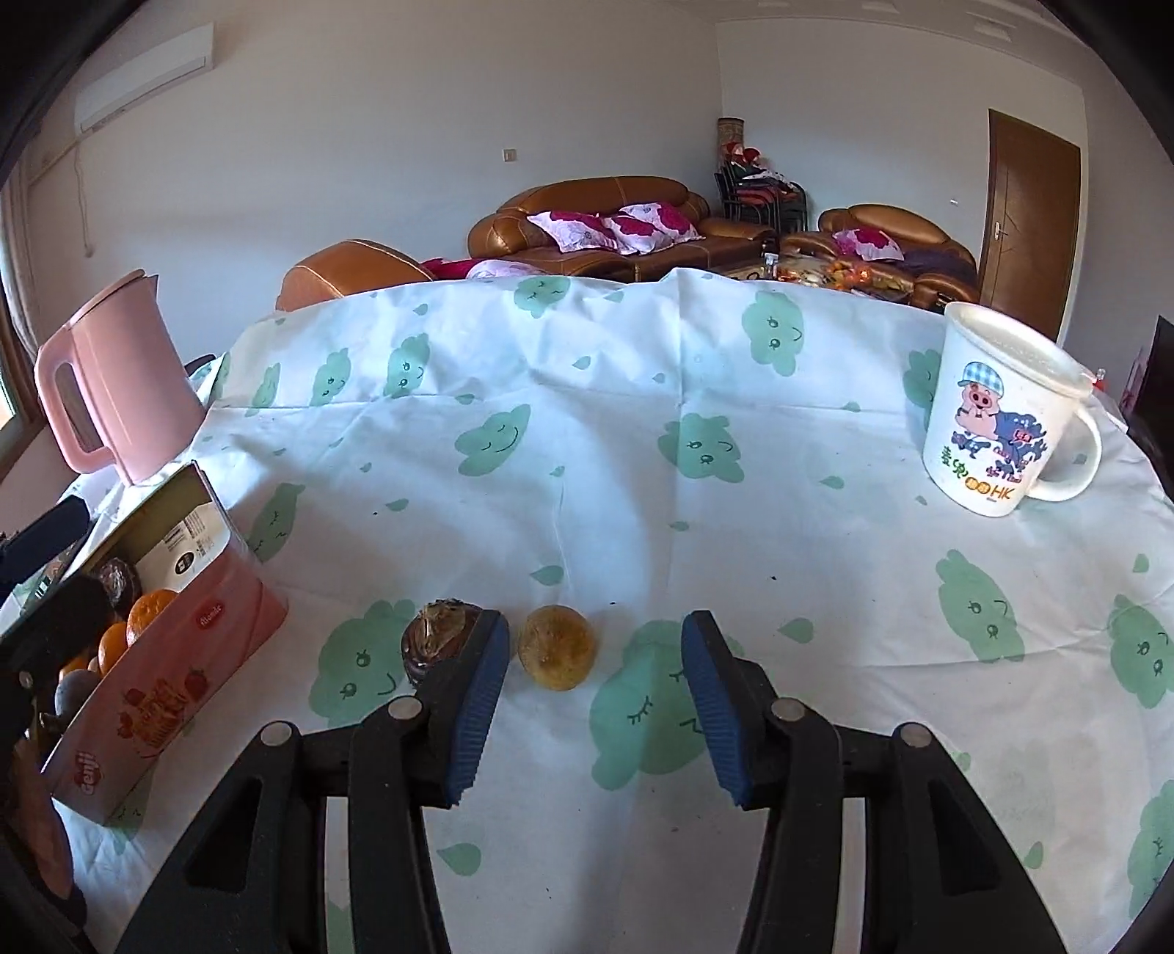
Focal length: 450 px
**Question:** What is the depth value of the white cartoon mug at (976, 468)?
**Answer:** Approximately 17.4 cm.

**Question:** I'm about to grab the brown-yellow round fruit at (556, 647). How wide is it?
**Answer:** Best guess: 2.5 cm.

**Question:** How far is the brown-yellow round fruit at (556, 647) to the white cartoon mug at (976, 468)?
**Answer:** Just about 22.7 cm.

**Question:** Give the depth of the brown-yellow round fruit at (556, 647) relative to the camera.
**Answer:** 13.9 cm from the camera.

**Question:** How far does the dark wrinkled fruit at (438, 634) lie from the point of view of this shot?
**Answer:** It's 14.1 cm away.

